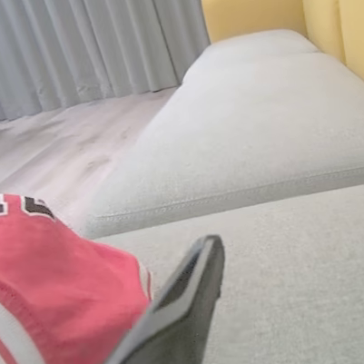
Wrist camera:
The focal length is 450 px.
What distance is there between the spot at pixel (2, 69) and the spot at pixel (33, 291)? (Unit: centimetres)
=> 409.8 cm
Tell me the distance from the viewpoint to the spot at pixel (33, 291). (Unit: centimetres)
=> 23.7 cm
From the camera, how far is the spot at pixel (341, 71)? (Unit: centimetres)
=> 113.0 cm
